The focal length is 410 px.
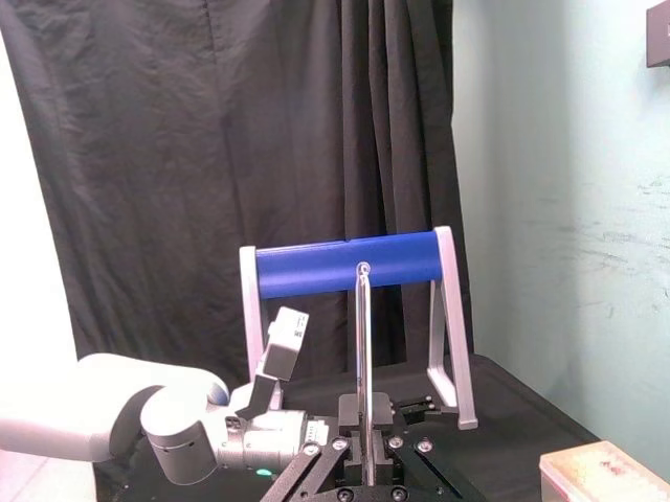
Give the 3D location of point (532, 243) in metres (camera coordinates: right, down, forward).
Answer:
(0.497, -0.037, 1.057)

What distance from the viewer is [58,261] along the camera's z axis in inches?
55.06

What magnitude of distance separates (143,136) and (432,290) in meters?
1.082

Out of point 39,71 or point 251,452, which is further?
point 39,71

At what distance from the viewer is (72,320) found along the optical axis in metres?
1.416

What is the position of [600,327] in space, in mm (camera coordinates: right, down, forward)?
(552, 149, 864)

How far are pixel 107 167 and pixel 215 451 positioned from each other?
1.235 meters

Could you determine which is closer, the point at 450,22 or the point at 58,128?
the point at 450,22

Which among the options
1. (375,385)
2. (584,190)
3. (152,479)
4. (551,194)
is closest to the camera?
(152,479)

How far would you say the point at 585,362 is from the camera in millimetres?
923

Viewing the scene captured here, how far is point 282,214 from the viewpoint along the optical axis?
1251mm

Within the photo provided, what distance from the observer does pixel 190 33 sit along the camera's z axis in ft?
3.976

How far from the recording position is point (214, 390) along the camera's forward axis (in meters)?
0.415

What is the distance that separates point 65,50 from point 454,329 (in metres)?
1.450

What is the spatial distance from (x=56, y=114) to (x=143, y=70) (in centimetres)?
34.3

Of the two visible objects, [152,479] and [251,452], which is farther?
[152,479]

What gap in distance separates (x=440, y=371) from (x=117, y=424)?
19.69 inches

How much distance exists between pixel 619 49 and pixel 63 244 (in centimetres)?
161.0

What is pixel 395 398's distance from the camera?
0.668 m

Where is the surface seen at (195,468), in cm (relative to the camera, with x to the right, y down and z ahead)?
(-13.4, 19.6, 38.0)

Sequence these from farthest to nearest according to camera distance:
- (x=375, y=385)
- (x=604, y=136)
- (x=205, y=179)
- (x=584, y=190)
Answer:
1. (x=205, y=179)
2. (x=584, y=190)
3. (x=604, y=136)
4. (x=375, y=385)

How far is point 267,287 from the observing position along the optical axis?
568 millimetres

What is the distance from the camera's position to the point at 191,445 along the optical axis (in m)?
0.370
